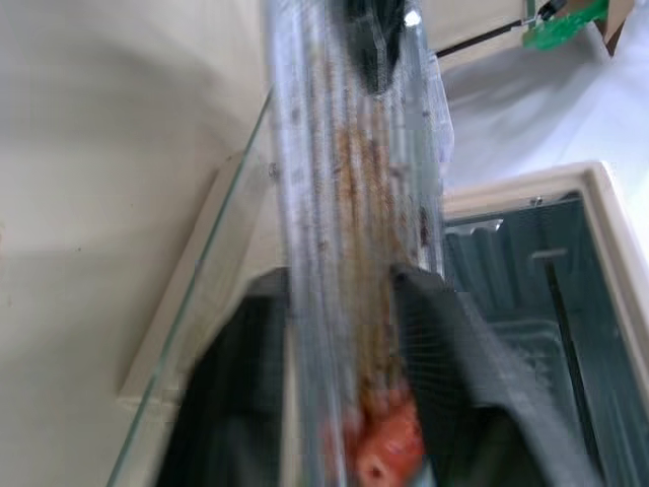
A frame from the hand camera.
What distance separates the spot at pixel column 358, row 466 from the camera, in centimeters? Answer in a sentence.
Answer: From the lens, the spot at pixel column 358, row 466 is about 10.6cm away.
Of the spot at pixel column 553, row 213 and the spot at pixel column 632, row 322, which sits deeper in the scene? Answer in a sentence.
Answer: Measured from the camera, the farther of the spot at pixel column 553, row 213 and the spot at pixel column 632, row 322 is the spot at pixel column 553, row 213.
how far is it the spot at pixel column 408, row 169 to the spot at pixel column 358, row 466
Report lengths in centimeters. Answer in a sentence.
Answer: A straight line from the spot at pixel column 408, row 169 to the spot at pixel column 358, row 466 would be 10.2cm long.
